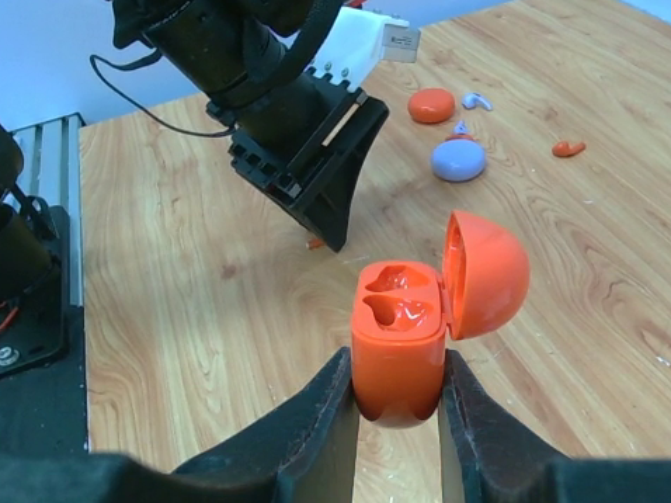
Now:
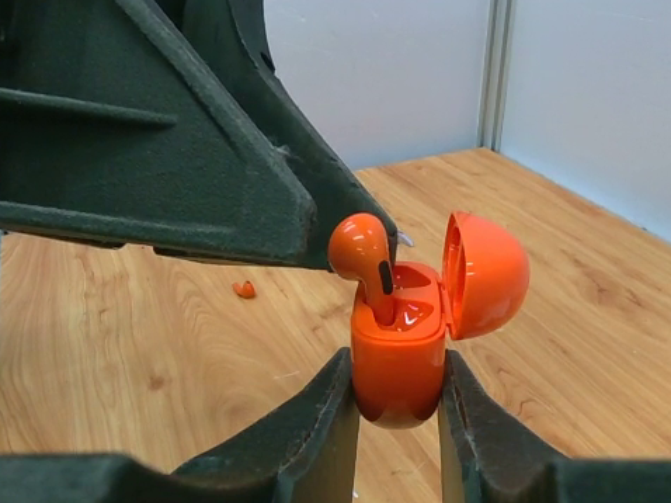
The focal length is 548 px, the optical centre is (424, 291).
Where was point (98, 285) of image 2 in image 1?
[170, 174]
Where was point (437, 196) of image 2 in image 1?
[519, 48]
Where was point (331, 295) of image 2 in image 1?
[402, 171]
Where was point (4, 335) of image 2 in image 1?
[90, 228]
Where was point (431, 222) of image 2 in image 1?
[512, 79]
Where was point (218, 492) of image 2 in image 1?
on the gripper
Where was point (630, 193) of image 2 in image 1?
out of view
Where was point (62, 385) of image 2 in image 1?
[143, 276]
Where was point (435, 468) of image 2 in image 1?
[513, 357]
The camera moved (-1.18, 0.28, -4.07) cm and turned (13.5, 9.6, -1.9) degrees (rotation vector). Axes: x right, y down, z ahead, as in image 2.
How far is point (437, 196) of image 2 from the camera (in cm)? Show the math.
Match in image 1: (519, 48)
Lens distortion: small
With the camera's turn undone = (519, 48) rotated by (-13.5, -9.6, 1.9) degrees = (428, 194)
Parallax in x = 428 - 437 = -9 px, too small to triangulate
Depth ≈ 77.4 cm
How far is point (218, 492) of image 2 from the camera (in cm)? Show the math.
Match in image 1: it moves with the camera, so can't triangulate
Depth ≈ 4.4 cm
